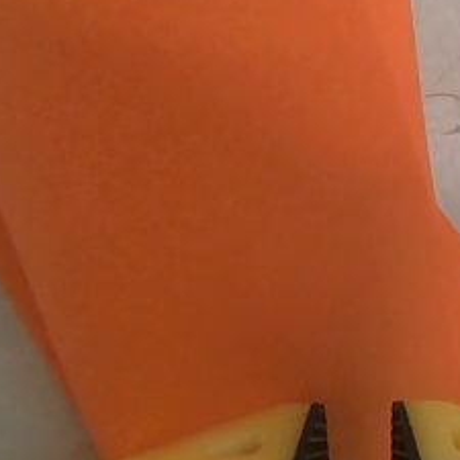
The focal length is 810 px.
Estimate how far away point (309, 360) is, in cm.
9.0
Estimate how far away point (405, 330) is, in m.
0.097
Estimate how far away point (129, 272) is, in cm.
7.8
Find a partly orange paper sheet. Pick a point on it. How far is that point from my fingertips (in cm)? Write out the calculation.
Where the fingertips would meet: at (355, 441), depth: about 9.3 cm
Partly orange paper sheet: at (129, 43), depth: about 7.6 cm
Ahead = object depth - fingertip depth = 7.6 - 9.3 = -1.7 cm
Right of the fingertips: about -2.1 cm
Down from the fingertips: about -4.4 cm
Distance = sqrt(ahead^2 + right^2 + down^2) = sqrt((-1.7)^2 + (-2.1)^2 + (-4.4)^2) = 5.2 cm
